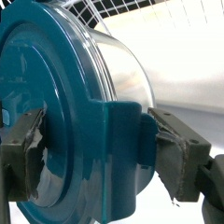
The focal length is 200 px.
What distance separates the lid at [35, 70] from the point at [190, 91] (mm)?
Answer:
246 millimetres
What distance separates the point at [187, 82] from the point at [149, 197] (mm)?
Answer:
165 millimetres
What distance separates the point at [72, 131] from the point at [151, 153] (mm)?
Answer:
33 millimetres
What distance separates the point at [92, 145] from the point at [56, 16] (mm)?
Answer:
56 millimetres
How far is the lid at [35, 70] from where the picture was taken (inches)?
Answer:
3.9 inches
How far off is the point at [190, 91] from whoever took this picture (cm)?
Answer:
29.8 centimetres
